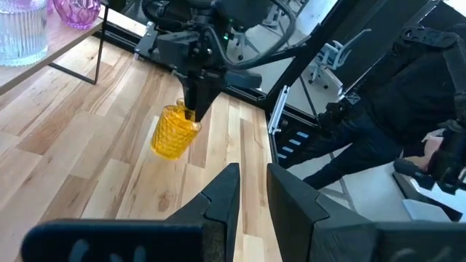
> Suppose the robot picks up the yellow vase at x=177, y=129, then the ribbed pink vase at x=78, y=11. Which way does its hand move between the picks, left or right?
left
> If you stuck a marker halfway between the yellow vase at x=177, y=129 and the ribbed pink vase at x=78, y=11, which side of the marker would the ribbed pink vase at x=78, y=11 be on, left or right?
left
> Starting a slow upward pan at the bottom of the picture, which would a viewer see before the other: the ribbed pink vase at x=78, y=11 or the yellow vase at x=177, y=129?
the yellow vase
